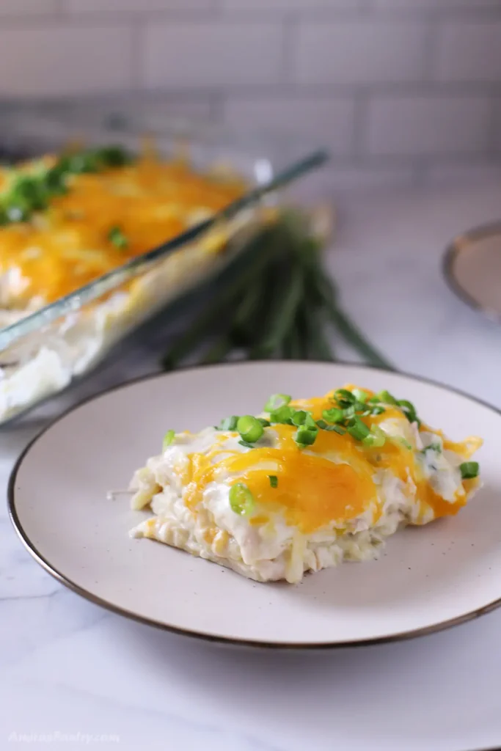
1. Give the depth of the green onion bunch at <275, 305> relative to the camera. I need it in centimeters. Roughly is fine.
68 centimeters
